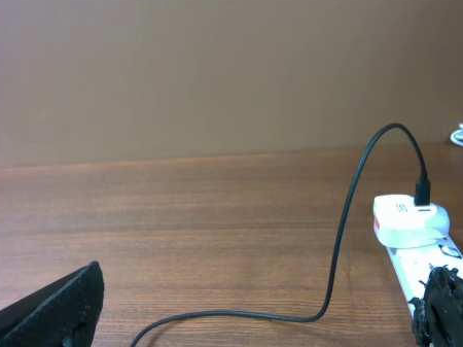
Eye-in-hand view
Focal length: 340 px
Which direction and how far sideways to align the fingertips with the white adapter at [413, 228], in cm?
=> Around 14.4 centimeters to the right.
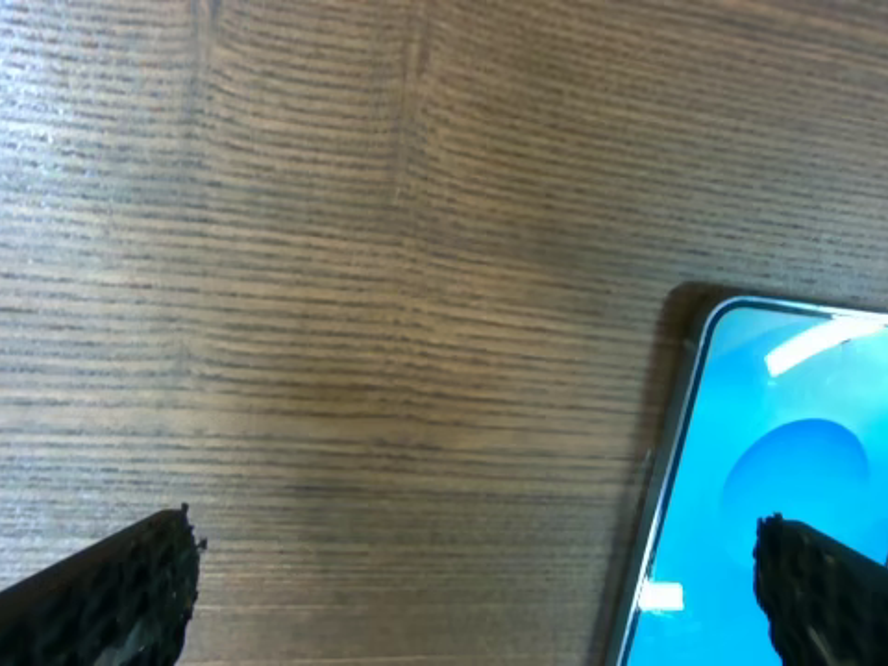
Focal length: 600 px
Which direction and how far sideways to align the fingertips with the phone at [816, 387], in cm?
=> Around 7.6 centimeters to the right.
